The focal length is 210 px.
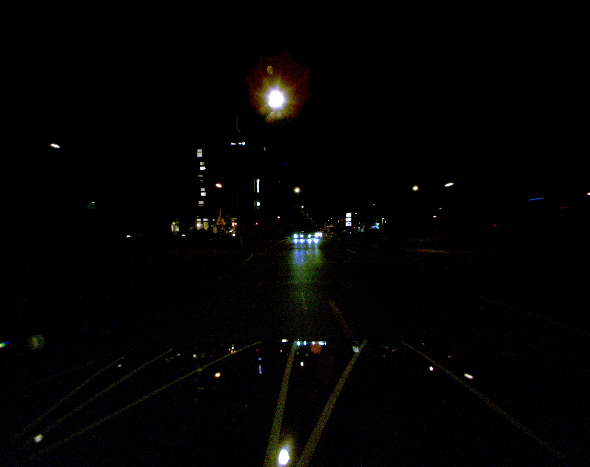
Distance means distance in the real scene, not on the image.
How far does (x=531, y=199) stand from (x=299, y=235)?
44019 millimetres

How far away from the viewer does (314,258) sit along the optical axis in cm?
1296

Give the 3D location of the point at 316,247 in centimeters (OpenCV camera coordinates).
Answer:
(196, 118, 2036)

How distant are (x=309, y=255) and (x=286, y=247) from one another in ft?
24.6

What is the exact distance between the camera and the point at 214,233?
41.8m

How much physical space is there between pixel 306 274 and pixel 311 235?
1568 inches

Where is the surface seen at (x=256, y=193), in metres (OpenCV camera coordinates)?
(-8.89, -9.50, 46.91)

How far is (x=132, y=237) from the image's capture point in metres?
35.3

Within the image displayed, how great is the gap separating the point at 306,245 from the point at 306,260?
455 inches

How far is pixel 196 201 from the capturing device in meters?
45.9

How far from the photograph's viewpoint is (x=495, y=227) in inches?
1486

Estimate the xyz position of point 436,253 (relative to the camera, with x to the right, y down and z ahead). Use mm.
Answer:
(8678, 1072, 12865)

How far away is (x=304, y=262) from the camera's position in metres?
11.5

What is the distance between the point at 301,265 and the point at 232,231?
112 feet

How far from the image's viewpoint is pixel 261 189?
5205 centimetres

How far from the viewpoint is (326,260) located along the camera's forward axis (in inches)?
453

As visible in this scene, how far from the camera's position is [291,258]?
44.2ft
